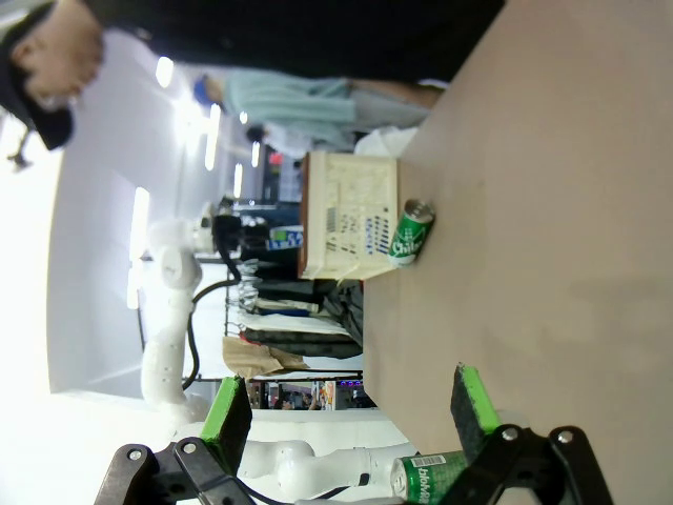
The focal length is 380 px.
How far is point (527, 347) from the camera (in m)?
0.346
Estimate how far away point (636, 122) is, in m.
0.203
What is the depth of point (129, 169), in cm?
286.3
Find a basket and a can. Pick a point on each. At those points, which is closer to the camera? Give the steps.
Basket: pixel (351, 197), depth ≈ 81.1 cm
Can: pixel (416, 220), depth ≈ 60.9 cm
Comparison: 60.9 < 81.1
Answer: can
